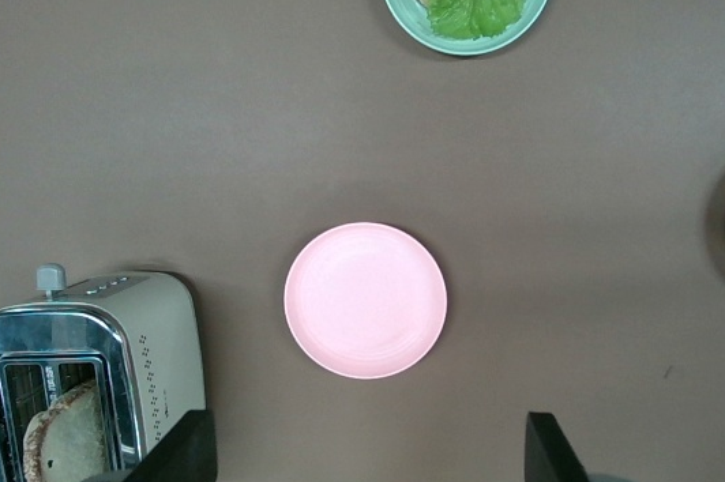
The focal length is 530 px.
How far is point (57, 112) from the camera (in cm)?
63.4
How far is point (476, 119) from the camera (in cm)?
63.6
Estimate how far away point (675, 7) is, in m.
0.62
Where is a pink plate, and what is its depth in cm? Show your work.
Location: (364, 290)
Edge pixels: (285, 300), (446, 300)
Size in the image = 446 - 285 = 161 px
Actual size ≈ 19.8 cm
Depth = focal length · actual size / size in the image = 530 · 19.8 / 161 = 65.2 cm
